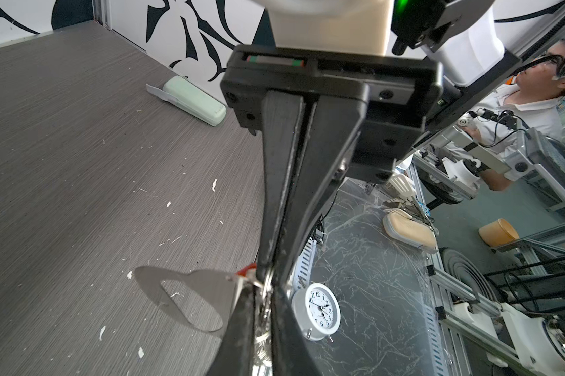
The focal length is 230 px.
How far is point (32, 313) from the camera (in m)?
0.30
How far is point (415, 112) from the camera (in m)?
0.11
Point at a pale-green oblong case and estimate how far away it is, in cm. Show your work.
Pixel: (193, 100)
Edges: (166, 82), (221, 120)
Size in the image = √((221 − 166)² + (120 − 82)²) = 67 px
Real size ≈ 17.3 cm
Depth = focal length × real size / size in the image = 230 × 17.3 / 67 = 59.4 cm
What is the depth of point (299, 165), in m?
0.10
